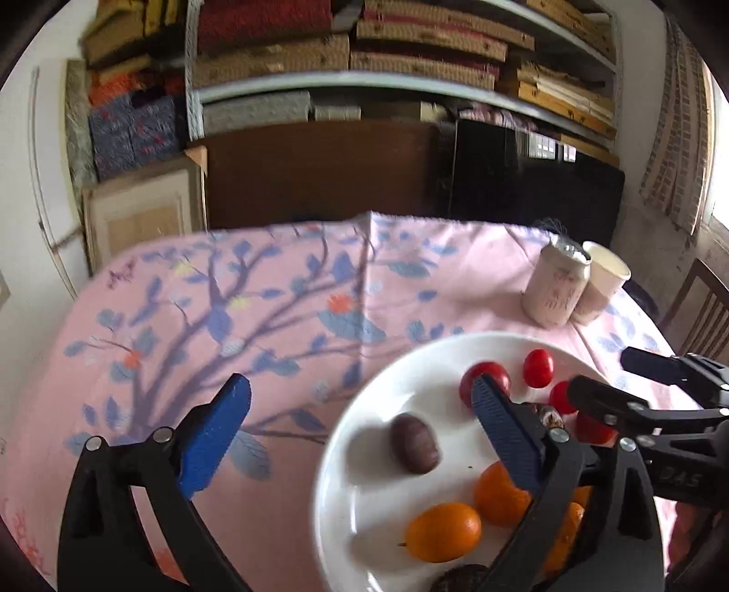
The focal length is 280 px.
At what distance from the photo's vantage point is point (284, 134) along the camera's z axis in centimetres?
80.7

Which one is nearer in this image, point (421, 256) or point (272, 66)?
point (421, 256)

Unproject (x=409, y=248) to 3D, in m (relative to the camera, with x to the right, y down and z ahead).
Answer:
(0.067, -0.071, 0.378)

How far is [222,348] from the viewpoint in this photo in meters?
0.236

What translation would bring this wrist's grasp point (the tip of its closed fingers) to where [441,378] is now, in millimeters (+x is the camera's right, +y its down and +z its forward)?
(61, 24, 69)

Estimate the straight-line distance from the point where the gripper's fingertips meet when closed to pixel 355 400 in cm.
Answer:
4.4

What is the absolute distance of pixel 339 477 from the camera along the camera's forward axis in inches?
5.21

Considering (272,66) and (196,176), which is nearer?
(272,66)

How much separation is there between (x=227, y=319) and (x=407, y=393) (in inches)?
7.64

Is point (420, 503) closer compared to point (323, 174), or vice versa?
point (420, 503)

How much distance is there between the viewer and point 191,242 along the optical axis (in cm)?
38.0

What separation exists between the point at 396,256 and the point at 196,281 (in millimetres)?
259

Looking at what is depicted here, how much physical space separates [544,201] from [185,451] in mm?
1224

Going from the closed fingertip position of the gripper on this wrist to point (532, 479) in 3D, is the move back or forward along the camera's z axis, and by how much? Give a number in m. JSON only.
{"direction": "back", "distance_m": 0.073}

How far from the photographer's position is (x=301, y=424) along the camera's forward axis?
0.188 m

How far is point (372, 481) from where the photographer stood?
14.4 cm

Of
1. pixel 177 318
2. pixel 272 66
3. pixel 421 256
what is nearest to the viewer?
pixel 177 318

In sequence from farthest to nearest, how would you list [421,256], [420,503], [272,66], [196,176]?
[196,176], [272,66], [421,256], [420,503]

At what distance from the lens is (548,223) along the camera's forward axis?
94.7 centimetres

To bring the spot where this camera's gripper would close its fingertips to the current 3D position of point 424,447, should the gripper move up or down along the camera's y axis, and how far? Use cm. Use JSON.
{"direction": "down", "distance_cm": 5.1}

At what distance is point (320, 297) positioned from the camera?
0.298 m

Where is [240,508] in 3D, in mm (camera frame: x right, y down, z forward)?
(-77, 133, 130)

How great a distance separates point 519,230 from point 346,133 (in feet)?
2.177

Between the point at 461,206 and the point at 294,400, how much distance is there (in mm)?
918

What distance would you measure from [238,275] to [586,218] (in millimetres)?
1361

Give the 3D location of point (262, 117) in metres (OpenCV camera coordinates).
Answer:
(-0.348, -0.647, 0.794)

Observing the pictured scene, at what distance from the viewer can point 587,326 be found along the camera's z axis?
0.866 ft
